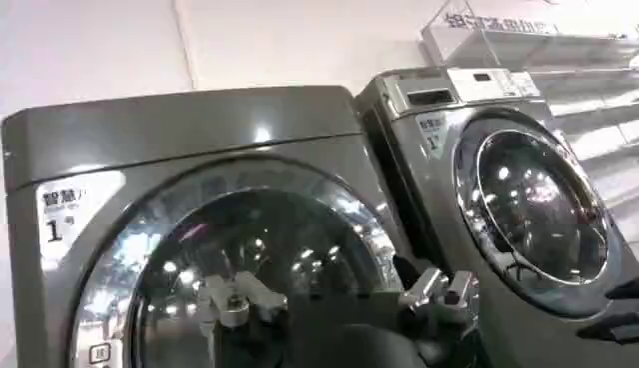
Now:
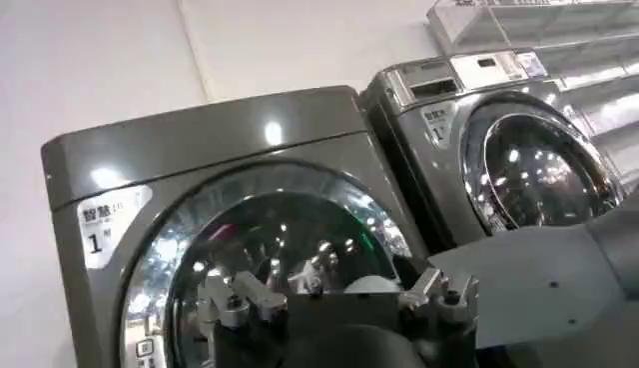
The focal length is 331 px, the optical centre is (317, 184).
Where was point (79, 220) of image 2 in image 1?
[38, 204]
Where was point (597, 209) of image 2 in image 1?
[584, 231]
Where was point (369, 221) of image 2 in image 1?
[358, 228]
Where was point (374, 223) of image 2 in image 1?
[363, 230]
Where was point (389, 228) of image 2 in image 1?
[379, 236]
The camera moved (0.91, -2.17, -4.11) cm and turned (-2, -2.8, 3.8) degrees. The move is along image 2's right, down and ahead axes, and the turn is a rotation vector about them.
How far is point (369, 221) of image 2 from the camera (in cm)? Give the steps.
In image 1: (358, 228)
Lens distortion: small
With the camera's turn undone = (358, 228) rotated by (2, 2.8, -3.8) degrees = (377, 213)
Shift in x = 377 - 369 = 8 px, too small to triangulate
Depth by eye ~ 70.5 cm
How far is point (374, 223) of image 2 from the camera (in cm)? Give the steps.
In image 1: (363, 230)
Lens distortion: small
With the camera's turn undone = (363, 230) rotated by (2, 2.8, -3.8) degrees = (382, 215)
Shift in x = 382 - 374 = 8 px, too small to triangulate
Depth by eye ~ 70.7 cm
